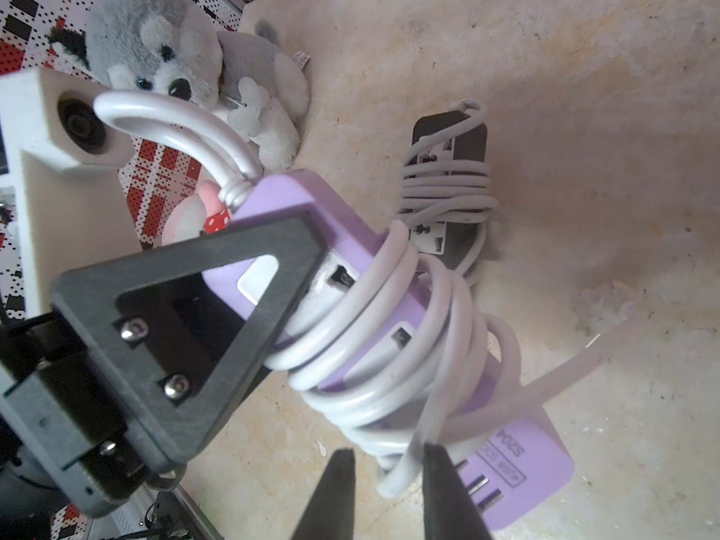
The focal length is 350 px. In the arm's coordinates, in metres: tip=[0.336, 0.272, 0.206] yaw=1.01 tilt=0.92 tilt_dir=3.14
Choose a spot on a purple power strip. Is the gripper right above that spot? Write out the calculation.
Purple power strip: pixel (525, 474)
Where the gripper would land: (465, 451)
Gap right in the picture ≈ 0.018 m
Gap up in the picture ≈ -0.008 m
Picture right, in the arm's axes = (cos(yaw), sin(yaw)) = (cos(1.01), sin(1.01)) = (0.532, 0.847)
Picture up, in the arm's axes = (-sin(yaw), cos(yaw)) = (-0.847, 0.532)
Move = gap right * picture right + gap up * picture up = 0.018 * (0.532, 0.847) + (-0.008) * (-0.847, 0.532) = (0.016, 0.011) m
New position = tip + move = (0.336, 0.272) + (0.016, 0.011) = (0.352, 0.283) m
Distance to move = sqrt(0.016^2 + 0.011^2) = 0.019 m
Lined up (within 0.02 m)? 0.019 < 0.02, so yes
